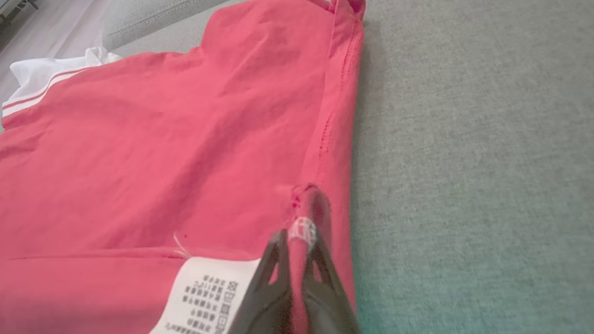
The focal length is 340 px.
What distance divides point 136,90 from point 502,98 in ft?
0.839

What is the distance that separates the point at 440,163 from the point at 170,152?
162 millimetres

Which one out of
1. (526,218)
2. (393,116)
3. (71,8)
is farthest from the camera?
(71,8)

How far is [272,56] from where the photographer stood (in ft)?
0.733

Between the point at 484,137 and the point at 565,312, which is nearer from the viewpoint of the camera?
the point at 565,312

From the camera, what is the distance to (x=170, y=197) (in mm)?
194

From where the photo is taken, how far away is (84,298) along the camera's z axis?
0.481 feet

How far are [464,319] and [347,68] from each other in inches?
5.48

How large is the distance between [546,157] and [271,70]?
0.154 metres

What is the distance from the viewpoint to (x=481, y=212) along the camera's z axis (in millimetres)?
146

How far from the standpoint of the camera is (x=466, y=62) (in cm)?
19.8

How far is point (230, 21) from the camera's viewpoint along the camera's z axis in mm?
259

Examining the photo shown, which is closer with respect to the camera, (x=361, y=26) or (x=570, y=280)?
(x=570, y=280)

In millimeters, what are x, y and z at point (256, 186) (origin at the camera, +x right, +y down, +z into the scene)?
(-21, 10, 181)

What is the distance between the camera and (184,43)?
0.347m

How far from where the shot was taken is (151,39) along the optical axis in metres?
0.398

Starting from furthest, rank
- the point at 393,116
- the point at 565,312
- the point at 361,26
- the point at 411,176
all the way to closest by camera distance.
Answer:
the point at 361,26, the point at 393,116, the point at 411,176, the point at 565,312

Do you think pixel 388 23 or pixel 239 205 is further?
pixel 388 23

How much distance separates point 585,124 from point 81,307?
242mm

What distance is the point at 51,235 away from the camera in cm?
22.2

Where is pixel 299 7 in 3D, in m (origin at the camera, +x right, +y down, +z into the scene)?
(0.002, -0.103, 0.237)

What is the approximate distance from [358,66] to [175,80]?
15.2cm

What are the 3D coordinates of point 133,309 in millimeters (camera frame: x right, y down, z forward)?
(-70, 61, 137)
